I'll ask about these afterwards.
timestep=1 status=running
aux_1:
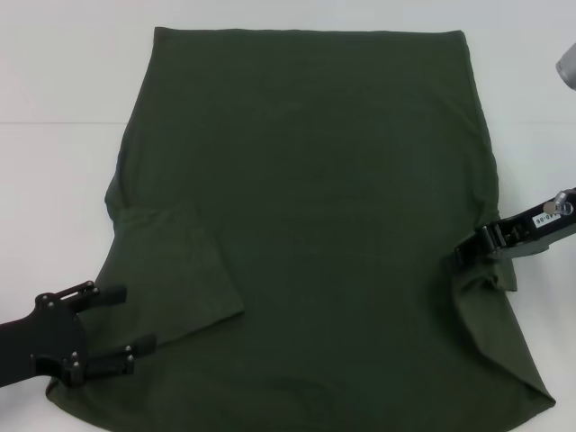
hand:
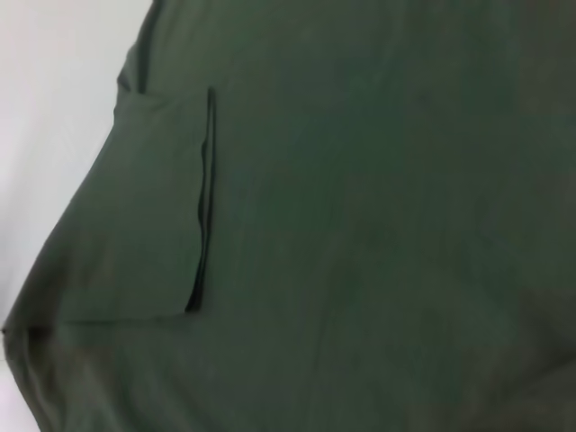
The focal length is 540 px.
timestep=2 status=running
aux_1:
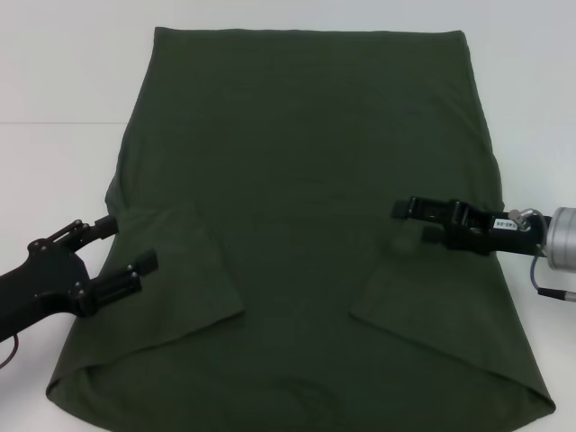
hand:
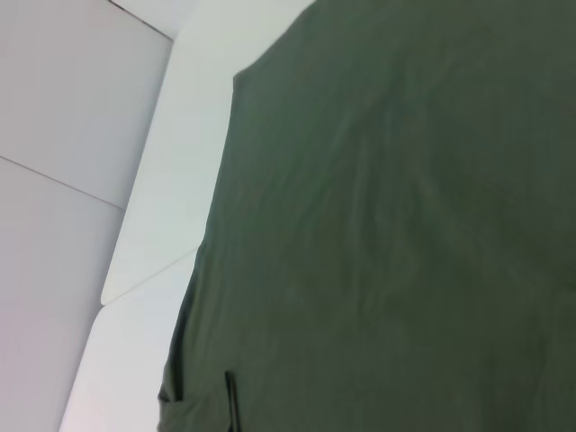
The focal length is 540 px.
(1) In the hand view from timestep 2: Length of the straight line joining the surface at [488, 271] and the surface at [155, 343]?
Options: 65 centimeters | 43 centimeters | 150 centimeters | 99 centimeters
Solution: 43 centimeters
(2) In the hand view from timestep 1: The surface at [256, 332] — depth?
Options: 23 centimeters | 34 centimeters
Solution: 34 centimeters
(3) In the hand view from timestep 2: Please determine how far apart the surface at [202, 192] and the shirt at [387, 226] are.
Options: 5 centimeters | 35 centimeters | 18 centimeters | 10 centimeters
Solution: 35 centimeters
